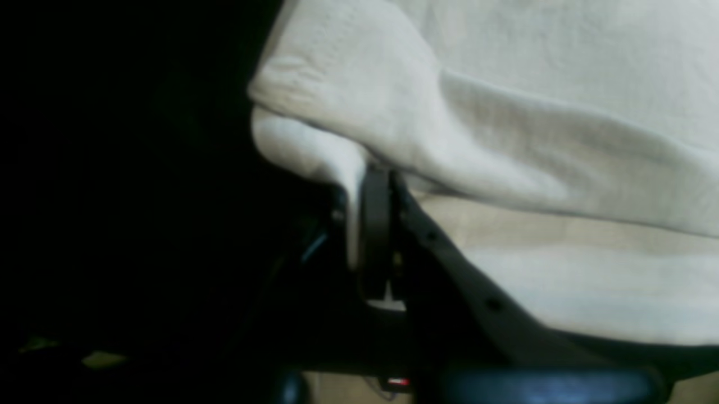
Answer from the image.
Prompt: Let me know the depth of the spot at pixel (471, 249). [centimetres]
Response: 13.5 cm from the camera.

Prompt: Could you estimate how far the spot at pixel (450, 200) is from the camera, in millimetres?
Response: About 138 mm from the camera.

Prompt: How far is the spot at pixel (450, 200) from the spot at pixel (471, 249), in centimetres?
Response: About 2.4 cm, straight-line.

